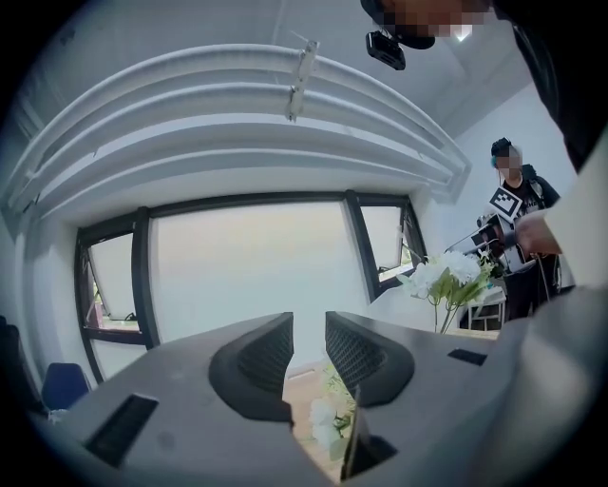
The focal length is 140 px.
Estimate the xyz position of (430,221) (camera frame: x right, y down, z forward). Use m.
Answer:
(1.318, -0.241, 1.206)

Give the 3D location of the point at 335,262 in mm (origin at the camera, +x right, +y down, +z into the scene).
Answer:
(245, 139, 1096)

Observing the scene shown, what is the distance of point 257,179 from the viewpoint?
32.21 inches

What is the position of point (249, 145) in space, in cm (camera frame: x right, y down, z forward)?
(-33.0, -59.8, 73.6)

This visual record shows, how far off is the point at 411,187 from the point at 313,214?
1.149 meters

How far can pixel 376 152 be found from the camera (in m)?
0.989

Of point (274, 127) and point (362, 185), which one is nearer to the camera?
point (274, 127)

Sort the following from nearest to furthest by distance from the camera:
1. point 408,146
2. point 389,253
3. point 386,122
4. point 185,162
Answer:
point 185,162 < point 386,122 < point 408,146 < point 389,253

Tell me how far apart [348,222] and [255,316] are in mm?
1020

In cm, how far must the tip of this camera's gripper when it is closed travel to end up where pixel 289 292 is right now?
89.6

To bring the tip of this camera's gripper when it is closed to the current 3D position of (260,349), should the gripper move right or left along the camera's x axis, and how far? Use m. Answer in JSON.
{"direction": "left", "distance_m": 0.032}

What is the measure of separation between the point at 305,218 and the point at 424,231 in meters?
1.309

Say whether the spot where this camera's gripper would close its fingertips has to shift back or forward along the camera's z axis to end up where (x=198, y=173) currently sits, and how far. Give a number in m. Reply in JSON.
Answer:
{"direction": "forward", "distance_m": 0.513}

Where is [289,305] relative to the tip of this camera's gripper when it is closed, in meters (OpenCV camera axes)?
(-0.110, 0.368, 0.825)

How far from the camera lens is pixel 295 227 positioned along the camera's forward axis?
1068 millimetres

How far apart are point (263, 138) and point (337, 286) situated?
44.78 inches

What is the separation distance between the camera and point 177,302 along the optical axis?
72.9 cm

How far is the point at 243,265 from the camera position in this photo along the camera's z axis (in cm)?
91.0

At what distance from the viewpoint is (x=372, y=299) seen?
1.029 m

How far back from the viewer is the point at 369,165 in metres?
0.983

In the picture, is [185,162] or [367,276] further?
[367,276]

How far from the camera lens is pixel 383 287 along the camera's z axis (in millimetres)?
1083

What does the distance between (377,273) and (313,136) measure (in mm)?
1108

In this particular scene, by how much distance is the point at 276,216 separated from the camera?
104.3cm

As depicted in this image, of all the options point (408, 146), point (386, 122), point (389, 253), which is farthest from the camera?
point (389, 253)

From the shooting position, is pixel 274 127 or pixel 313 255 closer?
pixel 274 127

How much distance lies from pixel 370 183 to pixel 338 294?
37.48 inches
